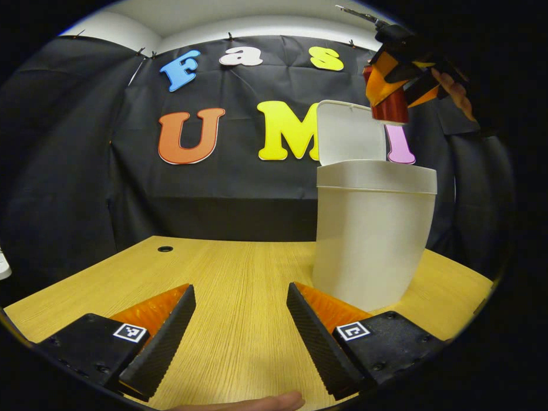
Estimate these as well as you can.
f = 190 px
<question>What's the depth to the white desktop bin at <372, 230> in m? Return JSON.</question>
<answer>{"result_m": 0.229}</answer>
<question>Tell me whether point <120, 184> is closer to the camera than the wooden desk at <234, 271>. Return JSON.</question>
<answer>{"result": false}</answer>
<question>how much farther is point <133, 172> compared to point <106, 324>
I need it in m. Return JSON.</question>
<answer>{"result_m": 0.548}</answer>
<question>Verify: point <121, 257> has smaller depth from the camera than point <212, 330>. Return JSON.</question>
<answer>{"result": false}</answer>
